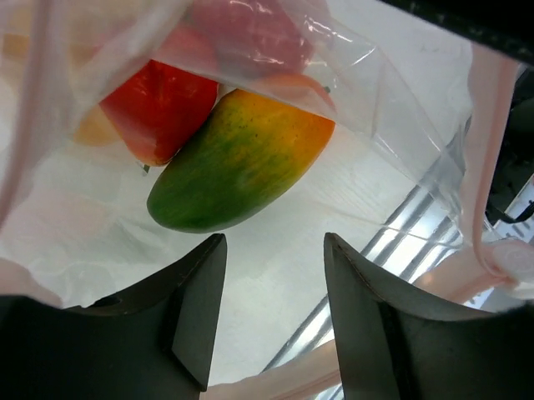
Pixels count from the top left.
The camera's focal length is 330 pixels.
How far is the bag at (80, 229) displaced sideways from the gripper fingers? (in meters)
I'd say 0.147m to the left.
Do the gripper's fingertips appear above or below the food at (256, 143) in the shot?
The gripper's fingertips appear below the food at (256, 143) in the shot.
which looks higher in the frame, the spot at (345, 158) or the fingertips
In the frame, the spot at (345, 158) appears higher than the fingertips.
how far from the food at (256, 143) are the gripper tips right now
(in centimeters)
That's about 5.2cm.
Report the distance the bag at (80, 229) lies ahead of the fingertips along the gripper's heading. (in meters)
About 0.059m.
